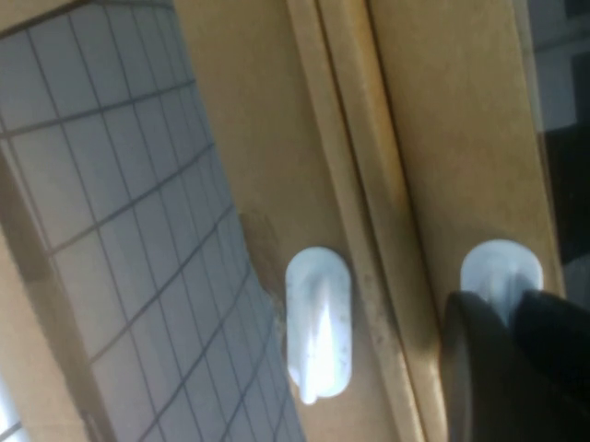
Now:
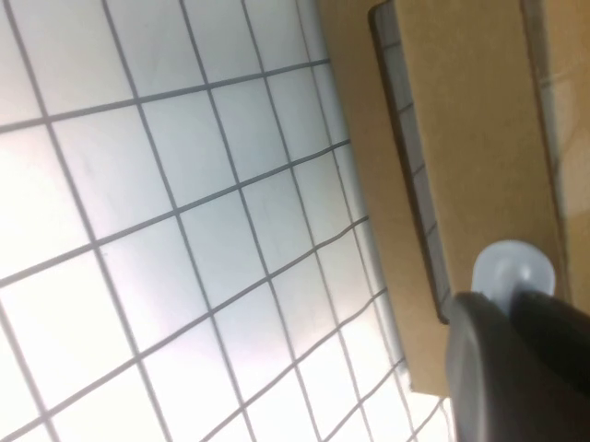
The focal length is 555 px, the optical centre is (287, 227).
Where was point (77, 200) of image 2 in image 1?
out of view
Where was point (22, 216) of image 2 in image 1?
out of view
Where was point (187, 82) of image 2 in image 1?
out of view
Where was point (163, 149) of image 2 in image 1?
out of view
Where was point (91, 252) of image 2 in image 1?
out of view
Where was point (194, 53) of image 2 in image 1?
out of view
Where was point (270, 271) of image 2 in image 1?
out of view
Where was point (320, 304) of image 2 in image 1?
out of view
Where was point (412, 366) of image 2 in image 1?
out of view
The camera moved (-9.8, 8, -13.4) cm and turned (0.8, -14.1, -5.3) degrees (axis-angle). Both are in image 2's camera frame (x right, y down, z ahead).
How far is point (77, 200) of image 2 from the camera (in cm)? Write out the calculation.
Match in image 1: out of view, so can't triangulate
Depth by eye ≈ 21.1 cm
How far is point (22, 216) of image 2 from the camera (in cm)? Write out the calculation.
Match in image 1: out of view, so can't triangulate
Depth by eye ≈ 19.5 cm
